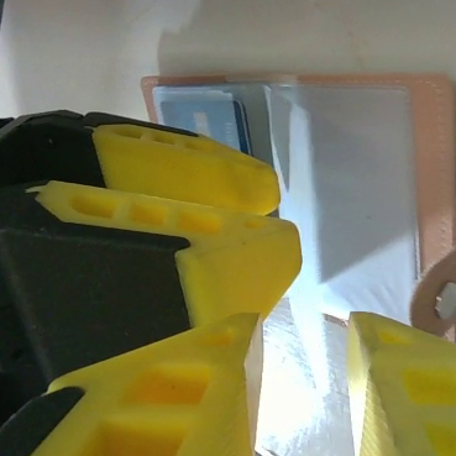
How far ahead of the fingertips, in the direction they point, is the blue card at (204, 114)?
A) 0.26 metres B) 0.03 metres C) 0.06 metres D) 0.12 metres
Answer:
D) 0.12 metres
Quick one: lateral offset from the jaws to the blue card at (204, 114)?
A) 0.04 metres right B) 0.04 metres left
Answer:
B) 0.04 metres left
